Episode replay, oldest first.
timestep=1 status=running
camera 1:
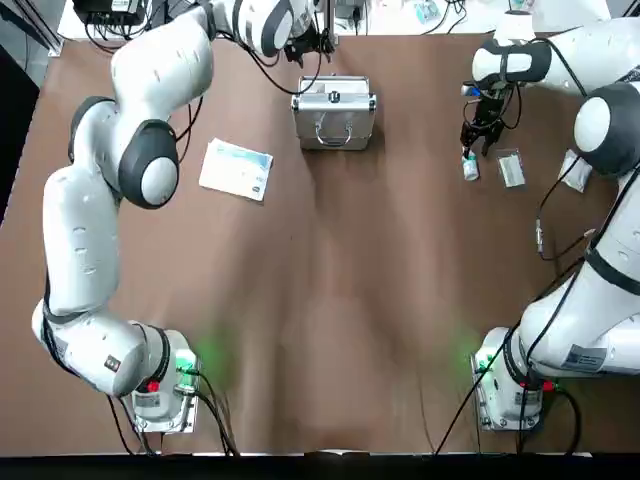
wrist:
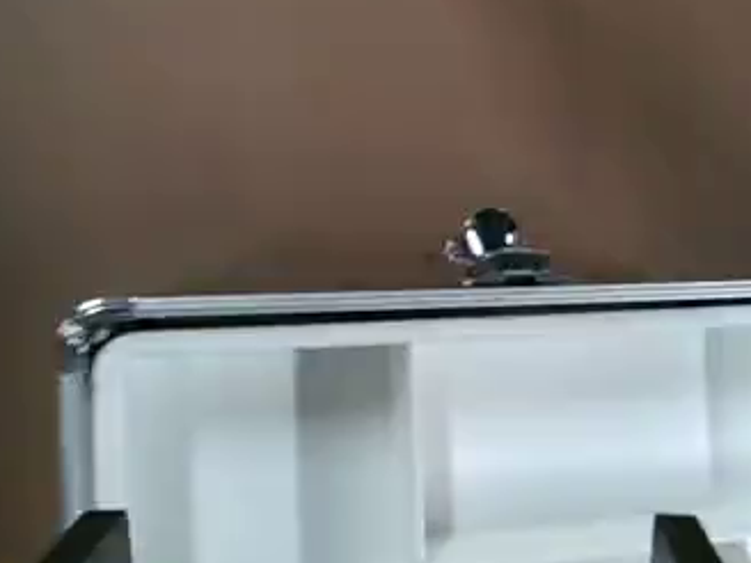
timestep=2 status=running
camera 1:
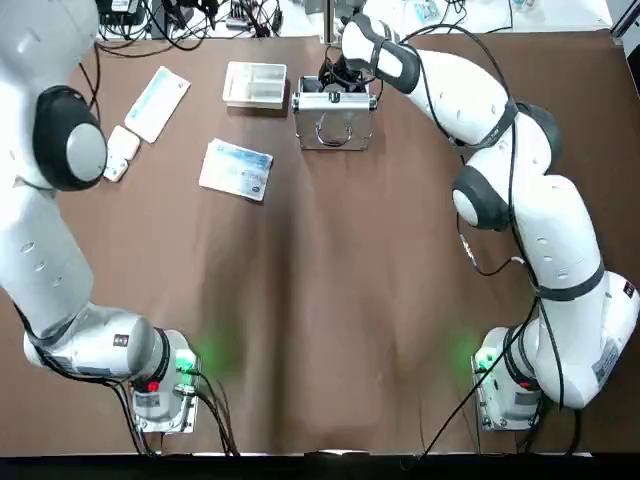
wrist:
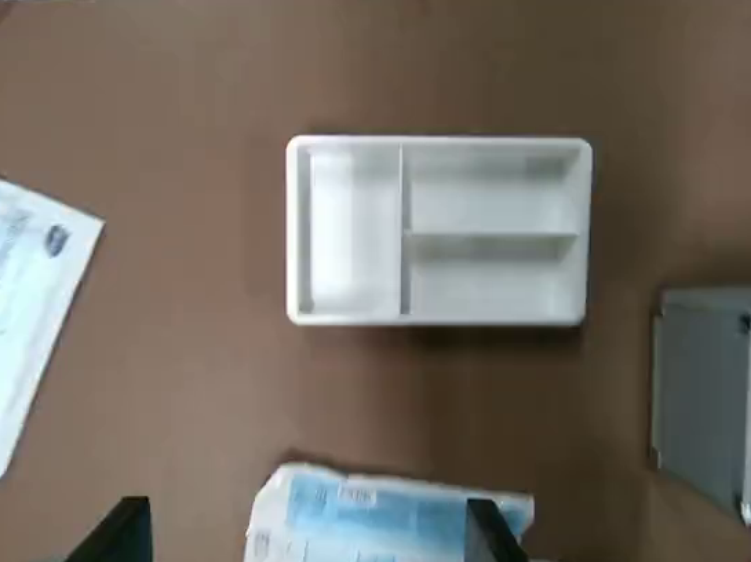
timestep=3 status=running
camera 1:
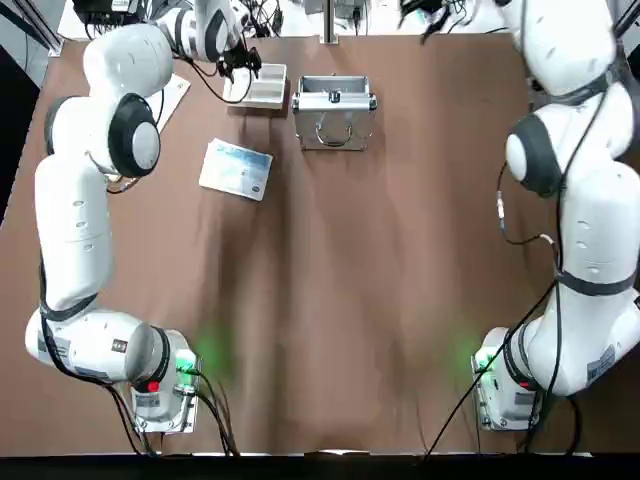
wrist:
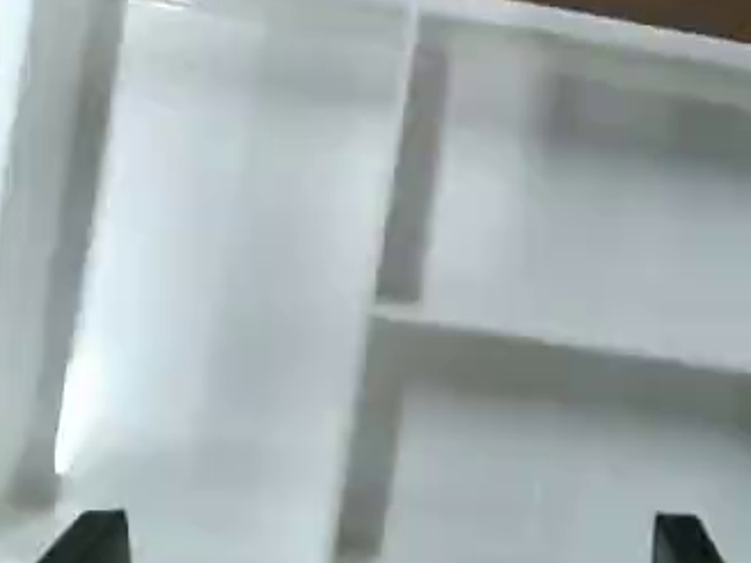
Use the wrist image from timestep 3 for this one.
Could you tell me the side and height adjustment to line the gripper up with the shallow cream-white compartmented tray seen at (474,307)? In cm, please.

Right by 1.5 cm, then up by 2.4 cm

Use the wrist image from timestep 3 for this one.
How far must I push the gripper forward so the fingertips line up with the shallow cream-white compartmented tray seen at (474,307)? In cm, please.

7.5 cm

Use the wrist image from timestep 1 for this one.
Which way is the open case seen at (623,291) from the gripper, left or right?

Right

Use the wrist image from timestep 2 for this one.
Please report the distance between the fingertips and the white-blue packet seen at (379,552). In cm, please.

34.1 cm

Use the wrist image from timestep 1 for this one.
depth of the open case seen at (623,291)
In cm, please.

26.7 cm

